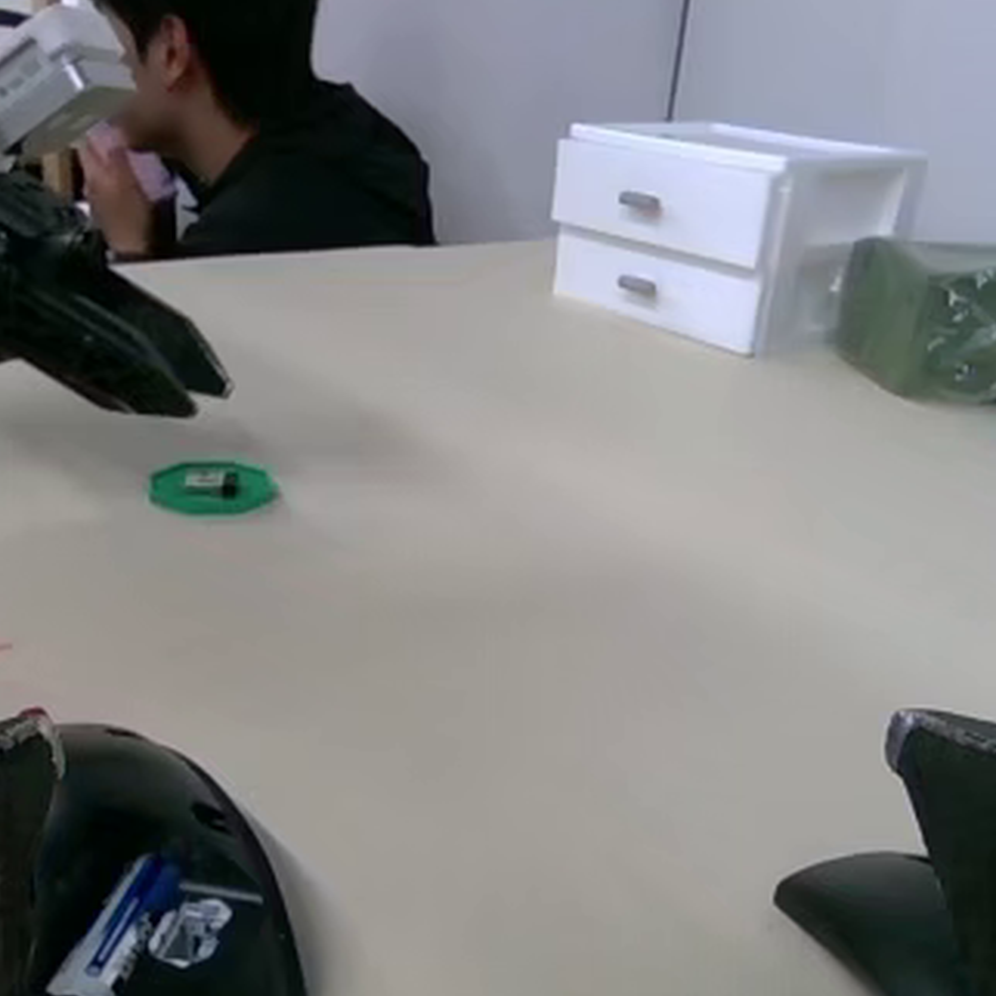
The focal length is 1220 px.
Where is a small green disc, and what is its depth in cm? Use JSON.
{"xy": [205, 487], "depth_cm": 44.3}
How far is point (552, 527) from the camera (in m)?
0.448
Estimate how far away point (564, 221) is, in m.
0.753
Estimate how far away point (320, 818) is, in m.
0.276
